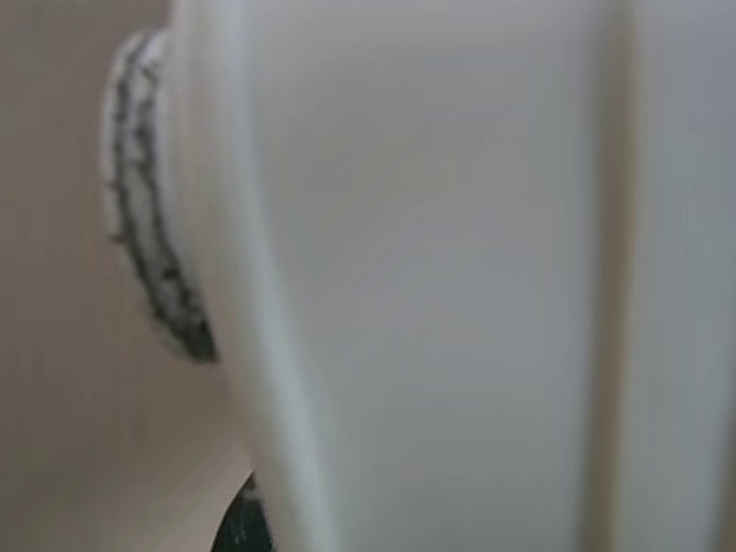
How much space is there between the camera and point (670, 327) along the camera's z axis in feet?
0.177

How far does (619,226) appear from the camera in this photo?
0.053 metres

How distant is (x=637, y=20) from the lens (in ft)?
0.170

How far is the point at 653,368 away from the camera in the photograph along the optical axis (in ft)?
0.180

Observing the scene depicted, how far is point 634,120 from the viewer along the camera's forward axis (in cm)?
5.2

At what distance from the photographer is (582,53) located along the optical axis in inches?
2.08

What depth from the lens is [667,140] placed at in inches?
2.03
